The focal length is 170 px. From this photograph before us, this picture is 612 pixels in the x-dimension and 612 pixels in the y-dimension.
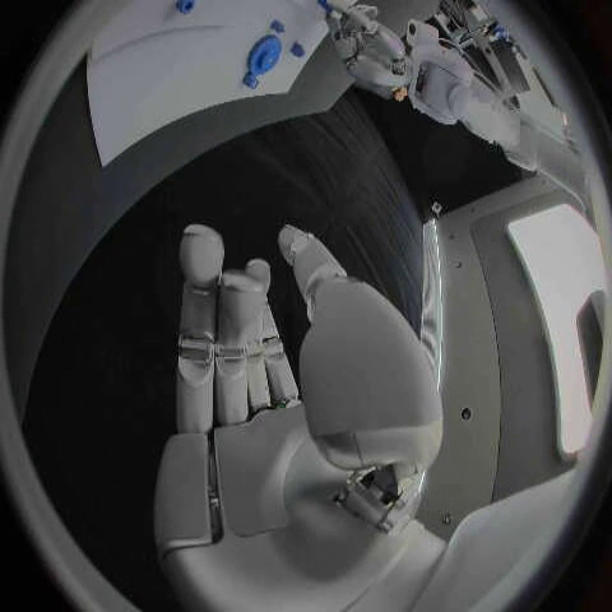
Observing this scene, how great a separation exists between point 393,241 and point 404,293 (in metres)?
0.392

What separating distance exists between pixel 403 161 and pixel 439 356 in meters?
2.466

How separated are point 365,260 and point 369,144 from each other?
1.369m

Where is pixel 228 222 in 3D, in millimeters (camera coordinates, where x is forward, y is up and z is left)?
(541, 232, 251)

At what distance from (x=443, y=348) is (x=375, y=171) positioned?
1.530 meters

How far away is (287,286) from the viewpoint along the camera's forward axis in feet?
2.151

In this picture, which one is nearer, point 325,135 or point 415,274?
point 325,135

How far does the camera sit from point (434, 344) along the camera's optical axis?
132.5cm

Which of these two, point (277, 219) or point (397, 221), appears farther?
point (397, 221)

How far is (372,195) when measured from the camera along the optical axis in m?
1.291

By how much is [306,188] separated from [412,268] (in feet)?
4.722

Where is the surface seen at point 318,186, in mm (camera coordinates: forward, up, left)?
(865, 527, -93)

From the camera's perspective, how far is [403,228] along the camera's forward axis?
1653mm

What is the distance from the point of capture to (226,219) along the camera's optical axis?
53.7 cm

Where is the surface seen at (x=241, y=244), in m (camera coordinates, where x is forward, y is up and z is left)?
(0.566, 0.172, 0.208)

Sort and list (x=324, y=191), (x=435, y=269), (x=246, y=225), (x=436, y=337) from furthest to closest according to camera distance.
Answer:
(x=435, y=269)
(x=436, y=337)
(x=324, y=191)
(x=246, y=225)

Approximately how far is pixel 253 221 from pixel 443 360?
67.06 inches

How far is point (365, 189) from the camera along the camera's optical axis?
121.6cm

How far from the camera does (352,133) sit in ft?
4.325

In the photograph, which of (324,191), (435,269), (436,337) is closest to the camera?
(324,191)

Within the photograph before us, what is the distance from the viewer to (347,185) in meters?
1.055

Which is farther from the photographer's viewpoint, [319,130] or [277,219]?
[319,130]

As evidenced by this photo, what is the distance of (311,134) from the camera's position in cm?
91.5
